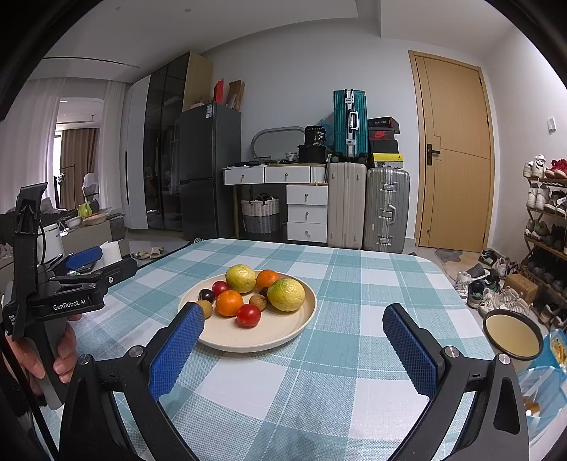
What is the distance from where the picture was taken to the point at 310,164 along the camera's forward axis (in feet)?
5.586

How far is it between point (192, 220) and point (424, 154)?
2.501 metres

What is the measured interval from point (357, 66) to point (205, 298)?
2528mm

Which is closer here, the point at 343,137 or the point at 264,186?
the point at 343,137

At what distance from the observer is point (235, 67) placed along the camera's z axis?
2.008m

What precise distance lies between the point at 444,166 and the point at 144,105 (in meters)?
3.801

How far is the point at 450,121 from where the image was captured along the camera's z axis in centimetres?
154.8

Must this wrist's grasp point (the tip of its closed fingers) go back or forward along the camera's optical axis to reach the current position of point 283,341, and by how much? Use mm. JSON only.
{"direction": "forward", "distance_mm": 93}

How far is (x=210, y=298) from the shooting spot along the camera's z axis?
31.2cm

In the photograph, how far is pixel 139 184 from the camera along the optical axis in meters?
2.393

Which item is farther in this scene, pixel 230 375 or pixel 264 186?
pixel 264 186

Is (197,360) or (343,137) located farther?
(343,137)

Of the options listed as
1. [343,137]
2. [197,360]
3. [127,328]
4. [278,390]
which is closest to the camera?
[278,390]

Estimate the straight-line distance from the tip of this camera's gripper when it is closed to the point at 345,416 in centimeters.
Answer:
12.5

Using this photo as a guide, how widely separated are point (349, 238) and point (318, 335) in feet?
5.101

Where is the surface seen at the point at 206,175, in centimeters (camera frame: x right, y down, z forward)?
(-86.1, -68.0, 193.9)

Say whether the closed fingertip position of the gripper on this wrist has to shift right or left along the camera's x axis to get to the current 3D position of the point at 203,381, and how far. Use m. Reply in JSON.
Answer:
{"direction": "left", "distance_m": 0.096}

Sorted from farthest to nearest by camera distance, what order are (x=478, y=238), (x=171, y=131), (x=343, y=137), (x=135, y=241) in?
(x=135, y=241) → (x=171, y=131) → (x=478, y=238) → (x=343, y=137)

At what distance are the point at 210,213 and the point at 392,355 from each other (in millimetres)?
2107

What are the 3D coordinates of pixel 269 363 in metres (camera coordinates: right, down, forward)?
(-0.027, 0.131, 0.216)

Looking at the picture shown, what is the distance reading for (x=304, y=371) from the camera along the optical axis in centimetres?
20.4

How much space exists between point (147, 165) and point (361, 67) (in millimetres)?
2847

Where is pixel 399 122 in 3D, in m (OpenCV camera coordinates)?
(1.048, -1.229, 1.744)

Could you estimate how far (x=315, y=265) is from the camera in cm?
48.1

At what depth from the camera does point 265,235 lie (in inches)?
77.38

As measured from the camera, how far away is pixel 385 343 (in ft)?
0.781

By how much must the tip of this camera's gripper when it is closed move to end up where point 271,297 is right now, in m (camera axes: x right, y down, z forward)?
(-0.033, 0.036, 0.166)
